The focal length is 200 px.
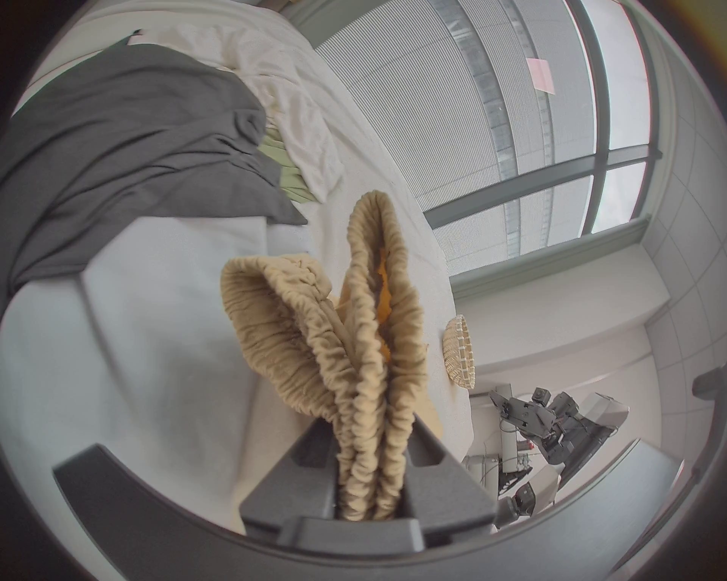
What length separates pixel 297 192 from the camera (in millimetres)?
223

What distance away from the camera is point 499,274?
5.312 ft

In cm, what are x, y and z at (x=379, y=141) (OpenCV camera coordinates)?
(8.6, -75.3, 83.6)

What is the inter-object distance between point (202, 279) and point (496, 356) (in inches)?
88.55

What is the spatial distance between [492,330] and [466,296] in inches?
17.85

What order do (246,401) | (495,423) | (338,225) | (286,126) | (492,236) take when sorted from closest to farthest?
(246,401), (286,126), (338,225), (492,236), (495,423)

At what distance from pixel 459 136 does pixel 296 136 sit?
124.1cm

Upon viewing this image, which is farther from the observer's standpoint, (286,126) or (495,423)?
(495,423)

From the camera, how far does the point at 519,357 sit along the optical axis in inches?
61.57

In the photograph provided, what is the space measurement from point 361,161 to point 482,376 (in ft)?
8.729

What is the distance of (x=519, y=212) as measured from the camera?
1245 mm

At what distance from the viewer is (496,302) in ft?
6.055

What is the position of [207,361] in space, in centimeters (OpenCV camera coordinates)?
(-9.2, 4.2, 9.4)

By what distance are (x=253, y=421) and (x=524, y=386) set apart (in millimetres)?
2883

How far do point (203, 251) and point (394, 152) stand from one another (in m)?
1.308

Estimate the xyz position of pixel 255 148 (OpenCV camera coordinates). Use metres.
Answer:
(-0.104, -0.138, 0.148)

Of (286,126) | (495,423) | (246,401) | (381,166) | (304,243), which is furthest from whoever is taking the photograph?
(495,423)

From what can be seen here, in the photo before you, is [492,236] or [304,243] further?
[492,236]

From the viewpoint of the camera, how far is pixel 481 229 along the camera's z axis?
1.440 m

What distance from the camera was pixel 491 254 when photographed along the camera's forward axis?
5.554 feet

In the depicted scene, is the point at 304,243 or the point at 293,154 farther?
the point at 293,154

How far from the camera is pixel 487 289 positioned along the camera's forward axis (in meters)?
1.835

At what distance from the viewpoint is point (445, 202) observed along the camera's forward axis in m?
1.378
